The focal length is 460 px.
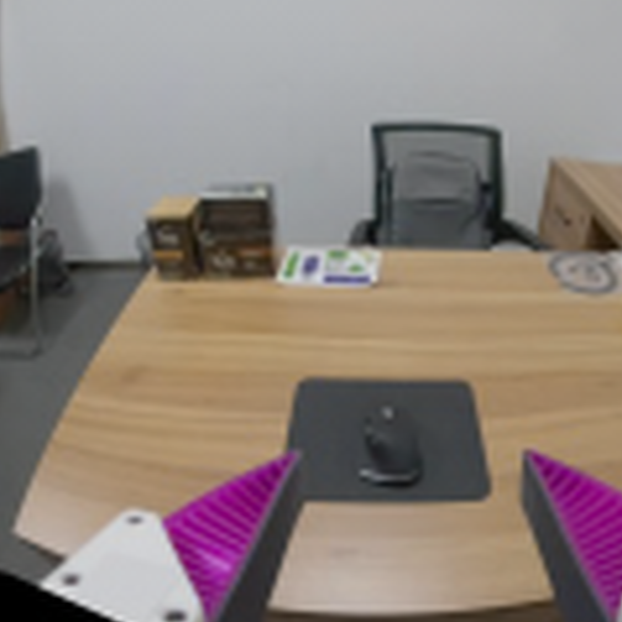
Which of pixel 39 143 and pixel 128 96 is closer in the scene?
pixel 128 96

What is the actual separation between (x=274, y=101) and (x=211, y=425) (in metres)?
1.662

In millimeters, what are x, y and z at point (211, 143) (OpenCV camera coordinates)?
(-499, -771, 2036)

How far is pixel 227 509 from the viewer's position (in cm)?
12.6

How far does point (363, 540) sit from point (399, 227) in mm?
979

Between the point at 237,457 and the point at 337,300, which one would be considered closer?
the point at 237,457

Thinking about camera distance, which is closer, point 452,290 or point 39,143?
point 452,290

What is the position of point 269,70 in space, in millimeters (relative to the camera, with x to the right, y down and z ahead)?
(-229, -1036, 1808)

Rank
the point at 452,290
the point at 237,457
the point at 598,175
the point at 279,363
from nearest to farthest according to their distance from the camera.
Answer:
1. the point at 237,457
2. the point at 279,363
3. the point at 452,290
4. the point at 598,175

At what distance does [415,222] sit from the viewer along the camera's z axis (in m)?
1.282

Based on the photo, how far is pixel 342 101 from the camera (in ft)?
6.077

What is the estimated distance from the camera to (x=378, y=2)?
1.574 meters

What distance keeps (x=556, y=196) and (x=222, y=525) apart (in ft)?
5.618

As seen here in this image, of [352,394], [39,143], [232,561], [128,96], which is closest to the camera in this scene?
[232,561]

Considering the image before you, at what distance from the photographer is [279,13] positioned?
165.4 cm

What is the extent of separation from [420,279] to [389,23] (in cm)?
135.1

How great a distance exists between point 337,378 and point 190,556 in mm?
586

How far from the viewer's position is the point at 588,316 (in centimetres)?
74.6

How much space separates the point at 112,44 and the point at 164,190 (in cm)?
82.4

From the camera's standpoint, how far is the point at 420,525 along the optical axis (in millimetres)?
477

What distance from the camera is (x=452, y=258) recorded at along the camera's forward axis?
943 mm

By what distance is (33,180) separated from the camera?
1.835 m

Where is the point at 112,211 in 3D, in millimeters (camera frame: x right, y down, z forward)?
(-1119, -517, 2308)
